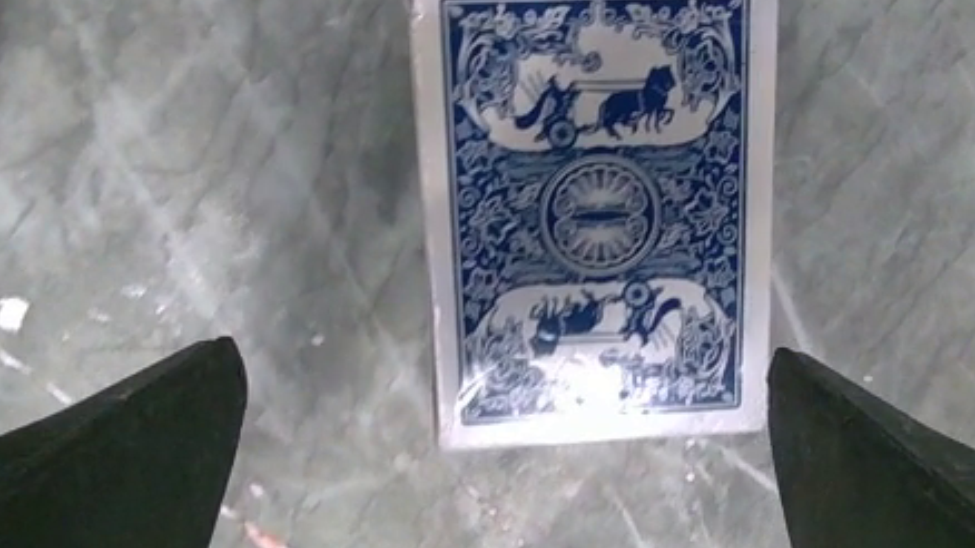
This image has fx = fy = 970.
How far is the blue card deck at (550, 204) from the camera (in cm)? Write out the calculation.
Physical size: about 6.4 cm
Edges: (425, 208), (768, 199)
Size in the image = sqrt((768 - 425)^2 + (208 - 199)^2) = 343 px
Distance = focal length * physical size / size in the image = 970 * 6.4 / 343 = 18.1 cm
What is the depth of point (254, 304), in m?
0.20
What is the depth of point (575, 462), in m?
0.21
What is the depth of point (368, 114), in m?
0.19
